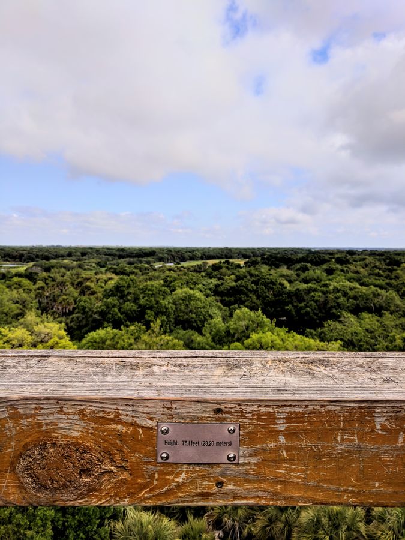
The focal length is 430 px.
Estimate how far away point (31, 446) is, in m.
0.391
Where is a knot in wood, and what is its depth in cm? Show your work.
Position in the image: (59, 470)
Edge pixels: (17, 468), (104, 471)
Apparent size = sqrt((104 - 17)^2 + (471 - 468)^2) = 87 px
Physical size: about 8.1 cm
Depth = focal length * physical size / apparent size = 430 * 8.1 / 87 = 40.0 cm
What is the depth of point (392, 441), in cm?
39.6
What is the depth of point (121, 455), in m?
0.392
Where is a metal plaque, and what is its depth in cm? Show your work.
Position in the image: (198, 443)
Edge pixels: (157, 443), (238, 443)
Apparent size = 238 - 157 = 81 px
Physical size: about 7.4 cm
Depth = focal length * physical size / apparent size = 430 * 7.4 / 81 = 39.3 cm
